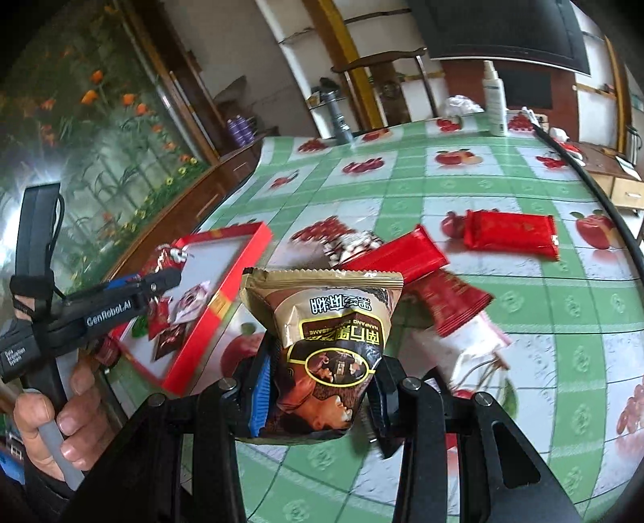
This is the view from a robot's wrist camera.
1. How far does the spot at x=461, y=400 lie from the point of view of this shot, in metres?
0.068 m
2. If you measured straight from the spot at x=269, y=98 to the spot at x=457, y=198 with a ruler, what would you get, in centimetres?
175.3 cm
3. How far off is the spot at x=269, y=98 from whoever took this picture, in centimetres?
146.7 cm
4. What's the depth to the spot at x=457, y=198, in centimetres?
28.2 cm
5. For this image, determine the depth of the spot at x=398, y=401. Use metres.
0.072 m
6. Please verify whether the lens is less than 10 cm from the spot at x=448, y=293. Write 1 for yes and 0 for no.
0
